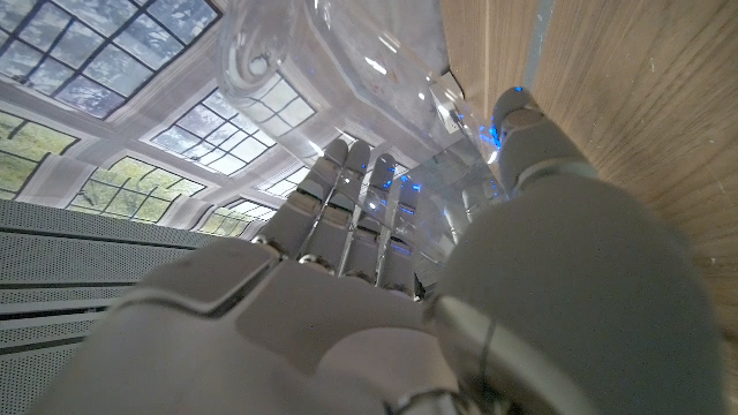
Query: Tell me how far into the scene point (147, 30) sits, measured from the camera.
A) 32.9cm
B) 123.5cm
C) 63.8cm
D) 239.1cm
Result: A
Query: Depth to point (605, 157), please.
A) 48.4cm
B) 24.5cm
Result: B
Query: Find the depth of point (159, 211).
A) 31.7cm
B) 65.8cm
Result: B
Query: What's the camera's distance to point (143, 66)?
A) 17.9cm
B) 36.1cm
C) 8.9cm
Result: B
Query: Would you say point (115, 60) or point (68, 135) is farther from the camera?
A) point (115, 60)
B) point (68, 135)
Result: B
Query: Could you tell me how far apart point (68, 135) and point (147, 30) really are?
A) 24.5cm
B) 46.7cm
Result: A
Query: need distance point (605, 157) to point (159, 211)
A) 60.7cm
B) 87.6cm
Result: B
